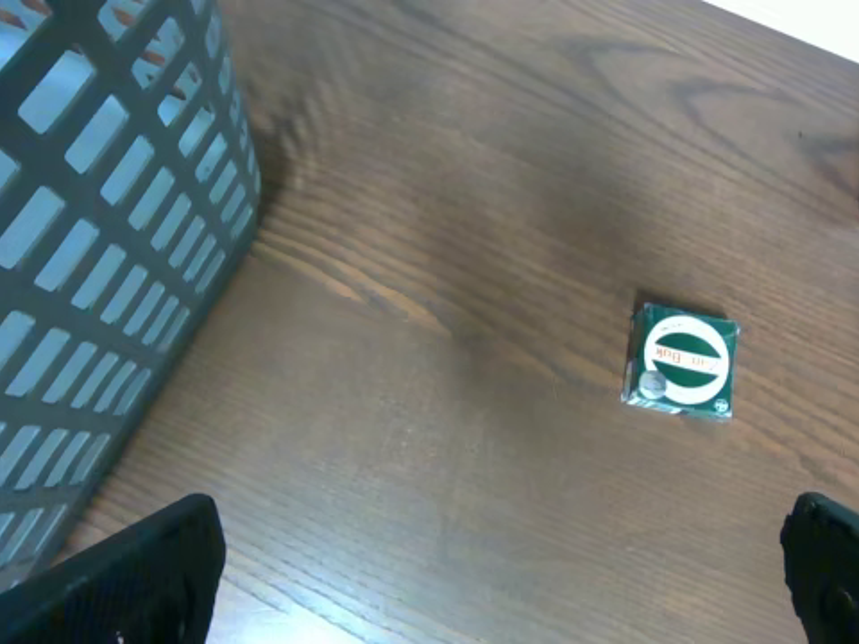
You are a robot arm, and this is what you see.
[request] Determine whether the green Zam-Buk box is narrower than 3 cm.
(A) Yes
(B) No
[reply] B
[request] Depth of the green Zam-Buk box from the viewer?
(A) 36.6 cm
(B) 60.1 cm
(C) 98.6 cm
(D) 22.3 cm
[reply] A
